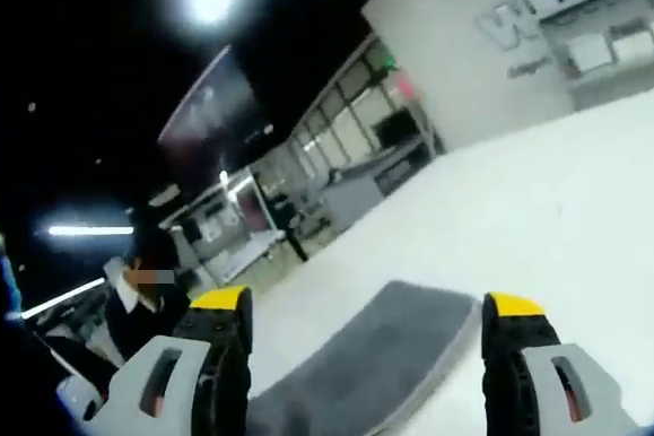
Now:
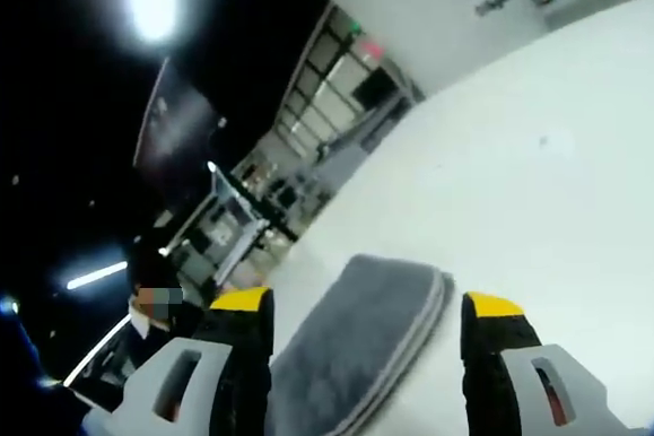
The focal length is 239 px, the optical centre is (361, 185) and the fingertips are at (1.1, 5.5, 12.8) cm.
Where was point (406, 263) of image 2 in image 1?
[444, 292]
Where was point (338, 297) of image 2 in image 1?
[376, 315]
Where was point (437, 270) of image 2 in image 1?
[475, 300]
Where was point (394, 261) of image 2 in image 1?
[433, 289]
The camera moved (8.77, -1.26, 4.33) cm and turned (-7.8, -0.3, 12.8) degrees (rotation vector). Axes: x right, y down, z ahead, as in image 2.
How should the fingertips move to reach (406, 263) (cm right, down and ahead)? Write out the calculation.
Same point in image 1: (444, 292)
Lens distortion: too large to triangulate
Depth by eye ≈ 24.9 cm
Right of the camera ≈ 4.9 cm
Down from the camera ≈ 8.6 cm
From the fingertips = (right, down, depth) - fingertips = (4.9, 8.6, 24.9) - (1.1, 5.5, 12.8) = (3.8, 3.1, 12.1) cm
Between the fingers? no
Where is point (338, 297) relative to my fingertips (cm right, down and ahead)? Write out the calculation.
Same point in image 1: (376, 315)
Lens distortion: too large to triangulate
Depth by eye ≈ 28.8 cm
Right of the camera ≈ -3.0 cm
Down from the camera ≈ 14.7 cm
From the fingertips = (right, down, depth) - fingertips = (-3.0, 14.7, 28.8) - (1.1, 5.5, 12.8) = (-4.1, 9.2, 16.0) cm
Between the fingers? no
